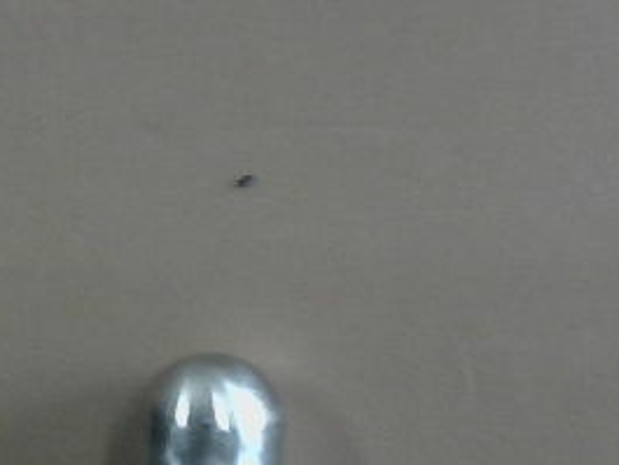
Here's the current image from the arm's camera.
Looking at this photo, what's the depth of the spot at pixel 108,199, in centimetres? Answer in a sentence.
The spot at pixel 108,199 is at a depth of 19 cm.
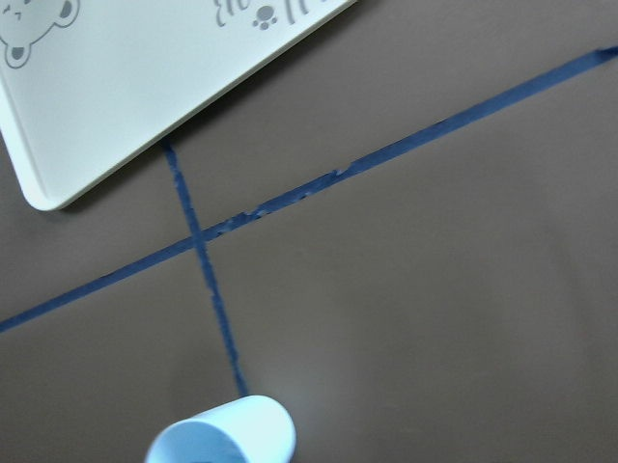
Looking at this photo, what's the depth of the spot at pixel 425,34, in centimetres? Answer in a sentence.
The spot at pixel 425,34 is at a depth of 31 cm.
